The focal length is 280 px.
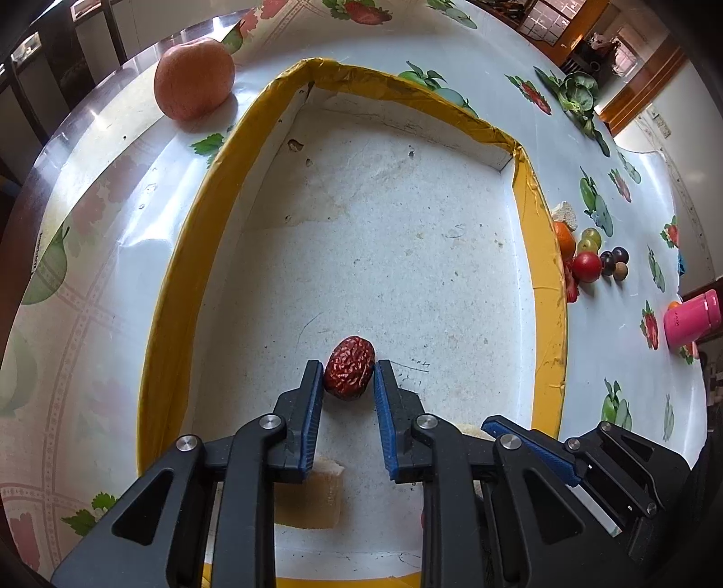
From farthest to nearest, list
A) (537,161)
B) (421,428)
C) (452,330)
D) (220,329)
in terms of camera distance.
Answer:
(537,161) > (452,330) > (220,329) > (421,428)

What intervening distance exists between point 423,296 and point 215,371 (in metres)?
0.116

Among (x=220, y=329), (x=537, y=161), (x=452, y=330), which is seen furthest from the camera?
(x=537, y=161)

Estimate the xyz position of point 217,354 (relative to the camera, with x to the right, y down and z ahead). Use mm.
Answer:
(-62, 27, 120)

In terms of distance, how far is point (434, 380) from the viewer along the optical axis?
0.138 meters

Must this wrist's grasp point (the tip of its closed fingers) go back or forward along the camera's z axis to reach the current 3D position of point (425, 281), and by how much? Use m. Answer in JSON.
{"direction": "forward", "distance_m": 0.025}

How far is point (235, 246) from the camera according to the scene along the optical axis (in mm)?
137

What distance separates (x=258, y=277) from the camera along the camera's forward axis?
0.136m

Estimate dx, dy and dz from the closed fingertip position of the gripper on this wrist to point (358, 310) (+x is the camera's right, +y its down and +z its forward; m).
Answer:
(0.005, -0.028, 0.011)

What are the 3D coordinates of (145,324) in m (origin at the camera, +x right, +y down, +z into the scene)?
(-0.109, 0.015, 0.121)

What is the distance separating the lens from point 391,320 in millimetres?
144

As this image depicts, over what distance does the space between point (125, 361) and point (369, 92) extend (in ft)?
0.769

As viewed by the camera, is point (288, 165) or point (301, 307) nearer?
point (301, 307)

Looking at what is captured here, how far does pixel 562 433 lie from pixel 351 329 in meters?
0.181

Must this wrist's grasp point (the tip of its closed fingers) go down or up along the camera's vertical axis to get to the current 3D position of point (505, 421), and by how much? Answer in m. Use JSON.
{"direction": "down", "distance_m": 0.023}

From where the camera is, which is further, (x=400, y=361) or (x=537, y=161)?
(x=537, y=161)

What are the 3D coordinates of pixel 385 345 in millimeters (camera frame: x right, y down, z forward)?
(19, 25, 139)

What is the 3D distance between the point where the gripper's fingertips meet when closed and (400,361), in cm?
2.8

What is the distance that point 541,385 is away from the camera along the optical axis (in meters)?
0.129

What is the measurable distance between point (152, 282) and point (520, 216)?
0.248 metres

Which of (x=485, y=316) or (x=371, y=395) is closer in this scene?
(x=371, y=395)

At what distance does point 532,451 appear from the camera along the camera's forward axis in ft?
0.190

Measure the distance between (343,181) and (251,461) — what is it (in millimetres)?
156

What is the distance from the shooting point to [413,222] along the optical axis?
0.166 m

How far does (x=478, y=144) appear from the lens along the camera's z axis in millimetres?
185

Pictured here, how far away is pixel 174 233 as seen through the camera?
5.45 inches

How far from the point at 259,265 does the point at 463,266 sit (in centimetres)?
12.1
